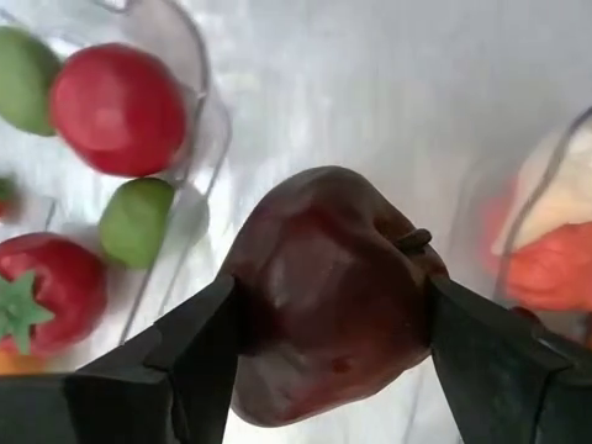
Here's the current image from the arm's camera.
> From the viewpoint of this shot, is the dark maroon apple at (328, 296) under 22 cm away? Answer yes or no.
yes
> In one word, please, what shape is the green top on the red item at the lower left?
Star
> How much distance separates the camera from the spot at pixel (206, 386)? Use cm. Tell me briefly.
Depth: 7.3 cm.
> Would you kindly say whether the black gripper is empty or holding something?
Holding something
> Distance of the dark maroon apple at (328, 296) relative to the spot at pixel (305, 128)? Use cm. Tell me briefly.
Just about 18.4 cm.
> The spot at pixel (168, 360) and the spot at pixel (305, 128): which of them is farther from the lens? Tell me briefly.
The spot at pixel (305, 128) sits farther back.
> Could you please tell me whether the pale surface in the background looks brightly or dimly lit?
The pale surface looks brightly lit.
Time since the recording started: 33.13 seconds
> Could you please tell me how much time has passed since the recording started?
33.13 seconds have passed since the recording started.
